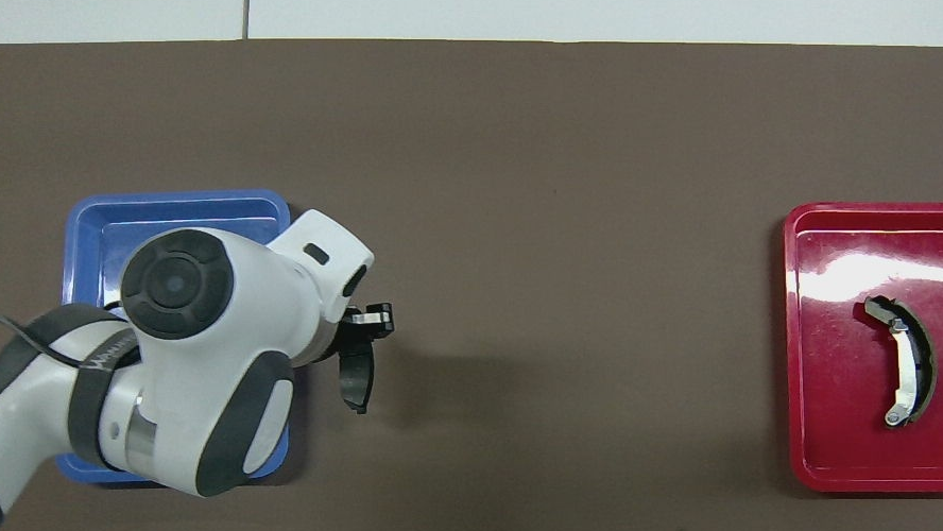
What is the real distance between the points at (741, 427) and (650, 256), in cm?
22.9
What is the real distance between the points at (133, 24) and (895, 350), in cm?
101.4
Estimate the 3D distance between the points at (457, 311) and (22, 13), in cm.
67.3
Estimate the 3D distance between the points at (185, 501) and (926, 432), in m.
0.861
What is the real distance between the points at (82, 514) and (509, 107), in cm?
69.2
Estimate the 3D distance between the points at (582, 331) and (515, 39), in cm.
37.7
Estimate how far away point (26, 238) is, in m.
0.880
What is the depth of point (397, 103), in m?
0.892
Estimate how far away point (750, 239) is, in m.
0.876
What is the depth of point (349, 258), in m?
0.585
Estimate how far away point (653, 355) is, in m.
0.854
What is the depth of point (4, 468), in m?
0.451
